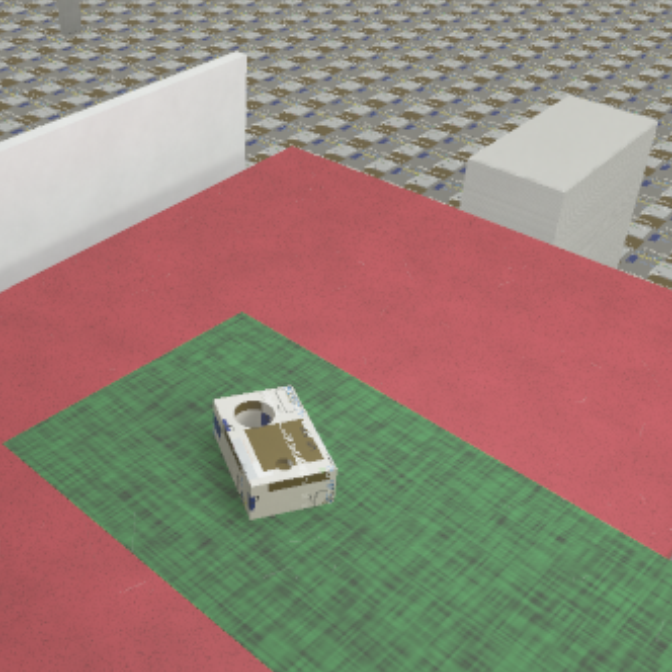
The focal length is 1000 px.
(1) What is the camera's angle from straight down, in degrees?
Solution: 55 deg
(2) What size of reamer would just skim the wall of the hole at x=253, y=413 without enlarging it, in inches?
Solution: 1.5 inches
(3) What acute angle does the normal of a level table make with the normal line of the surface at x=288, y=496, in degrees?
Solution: 90 deg
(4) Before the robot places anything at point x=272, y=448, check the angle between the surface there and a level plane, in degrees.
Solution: 1 deg
